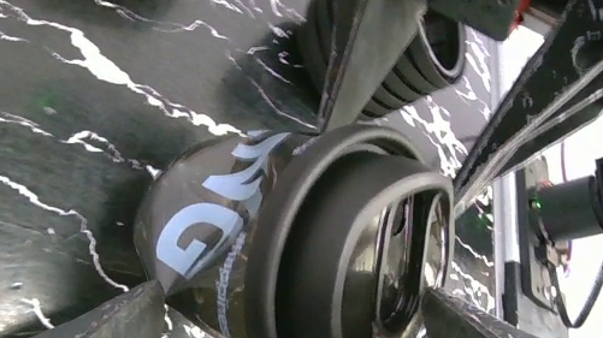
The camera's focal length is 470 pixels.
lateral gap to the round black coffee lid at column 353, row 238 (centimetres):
1.4 to the right
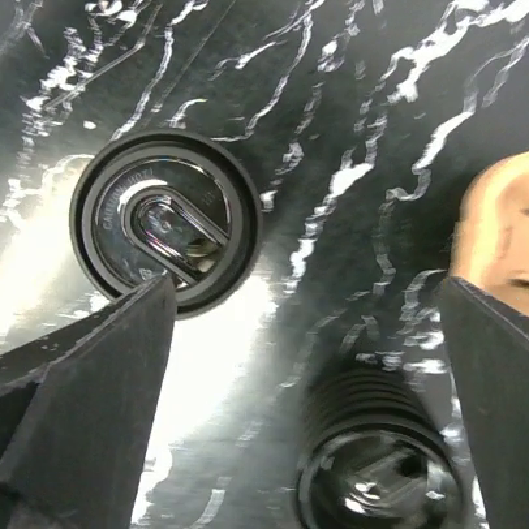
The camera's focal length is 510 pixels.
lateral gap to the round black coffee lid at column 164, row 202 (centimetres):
6.4 to the left
